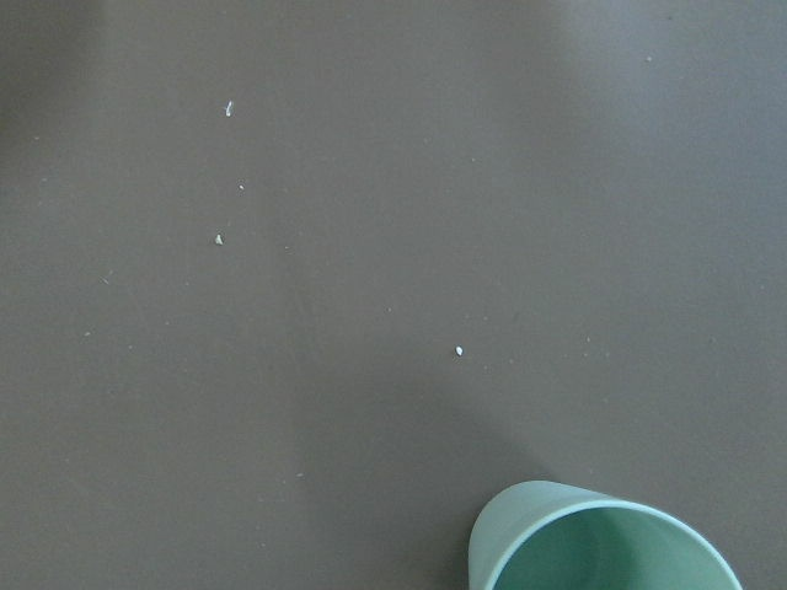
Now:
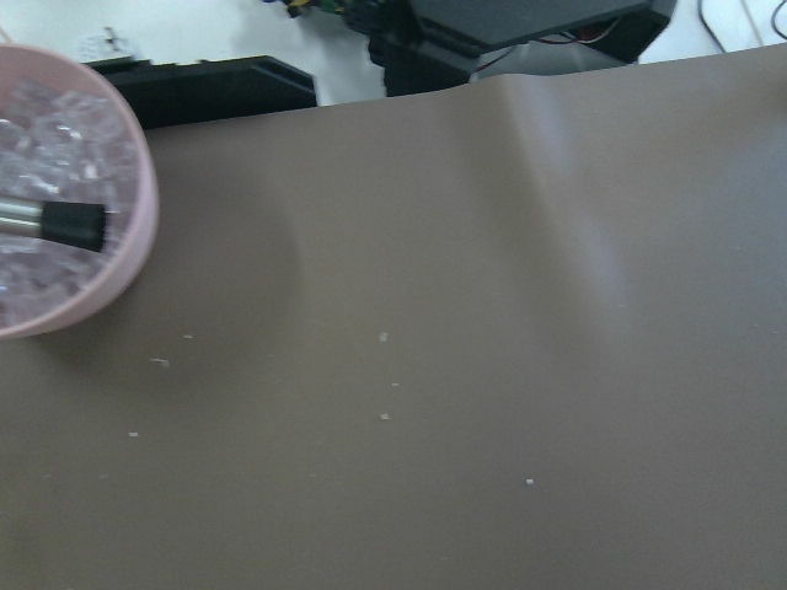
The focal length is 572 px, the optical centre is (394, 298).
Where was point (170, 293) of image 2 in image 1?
out of view
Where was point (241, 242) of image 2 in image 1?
out of view
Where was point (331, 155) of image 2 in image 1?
out of view
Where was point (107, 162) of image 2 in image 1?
out of view
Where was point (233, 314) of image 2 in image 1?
out of view
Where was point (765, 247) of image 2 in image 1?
out of view
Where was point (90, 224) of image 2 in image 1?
out of view
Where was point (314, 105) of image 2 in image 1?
out of view
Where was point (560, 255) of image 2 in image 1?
out of view
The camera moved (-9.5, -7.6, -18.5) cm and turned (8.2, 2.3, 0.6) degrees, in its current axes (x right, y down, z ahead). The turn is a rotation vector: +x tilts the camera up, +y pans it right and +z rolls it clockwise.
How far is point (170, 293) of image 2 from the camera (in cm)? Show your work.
In image 1: out of view, so can't triangulate
Estimated depth ~ 44.7 cm
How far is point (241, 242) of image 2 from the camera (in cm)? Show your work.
In image 1: out of view, so can't triangulate
Estimated depth ~ 46.0 cm
